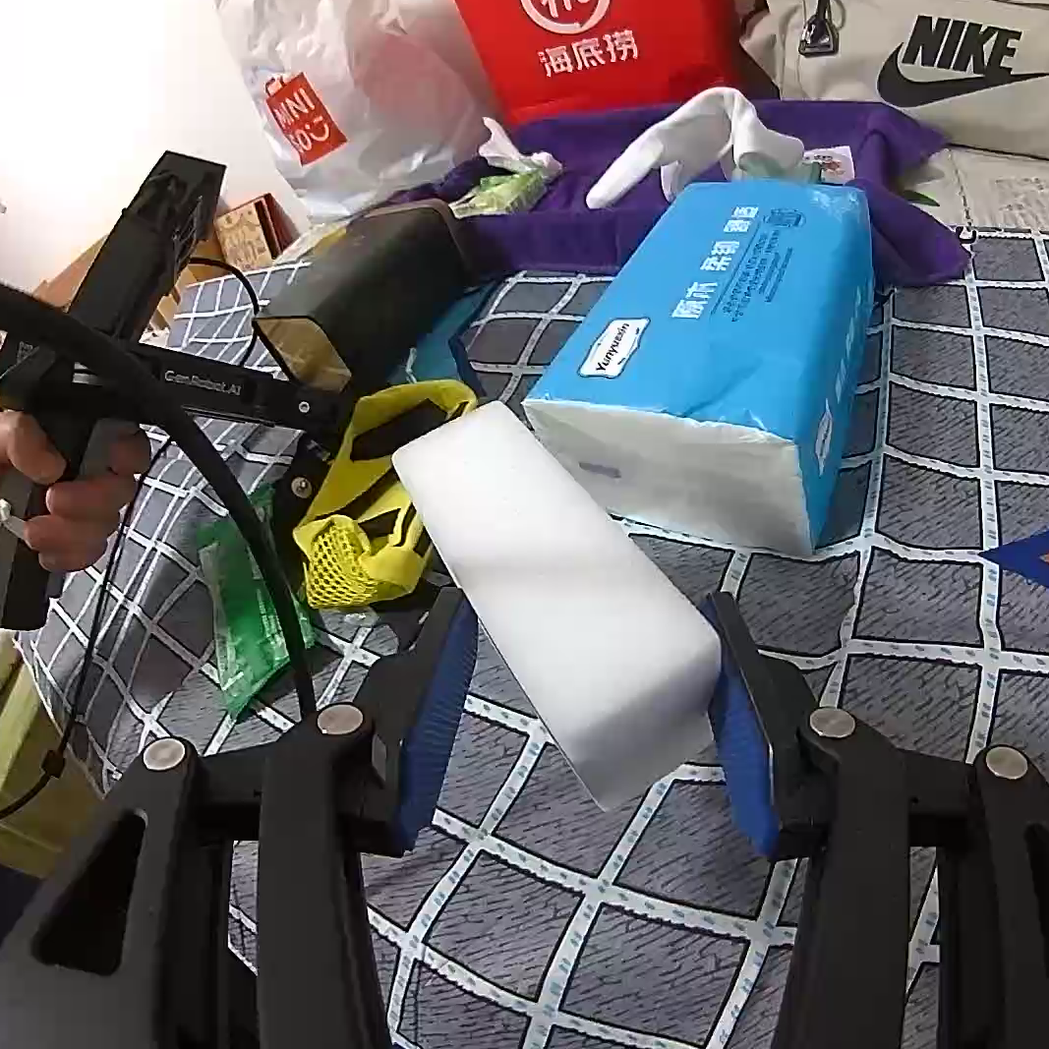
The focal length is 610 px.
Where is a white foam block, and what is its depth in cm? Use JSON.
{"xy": [614, 659], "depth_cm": 9.9}
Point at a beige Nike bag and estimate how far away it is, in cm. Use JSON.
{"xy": [1029, 55], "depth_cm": 26.9}
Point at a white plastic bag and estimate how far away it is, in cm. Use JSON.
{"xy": [364, 113], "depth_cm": 47.8}
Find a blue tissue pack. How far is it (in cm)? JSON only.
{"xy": [697, 401], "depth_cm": 16.2}
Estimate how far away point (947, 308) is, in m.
0.232
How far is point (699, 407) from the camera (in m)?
0.160
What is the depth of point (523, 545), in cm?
12.2
